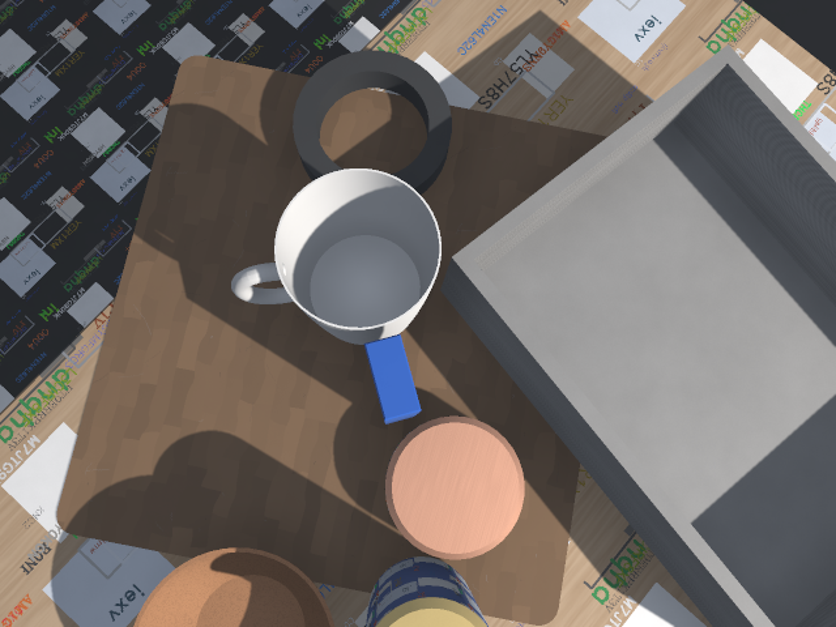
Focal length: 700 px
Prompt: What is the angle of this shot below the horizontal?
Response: approximately 80 deg

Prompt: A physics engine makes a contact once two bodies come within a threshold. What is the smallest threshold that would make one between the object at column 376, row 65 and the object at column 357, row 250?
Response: approximately 16 mm

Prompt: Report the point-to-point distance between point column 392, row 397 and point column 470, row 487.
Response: approximately 106 mm

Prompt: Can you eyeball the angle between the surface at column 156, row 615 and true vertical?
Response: approximately 19 deg

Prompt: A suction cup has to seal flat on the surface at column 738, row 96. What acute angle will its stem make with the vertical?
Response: approximately 90 deg

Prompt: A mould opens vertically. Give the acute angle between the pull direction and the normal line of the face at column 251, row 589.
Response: approximately 0 deg

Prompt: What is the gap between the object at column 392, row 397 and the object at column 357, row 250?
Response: approximately 7 mm

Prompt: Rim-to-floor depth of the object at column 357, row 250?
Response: approximately 105 mm

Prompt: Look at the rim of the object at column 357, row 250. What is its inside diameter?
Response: approximately 86 mm

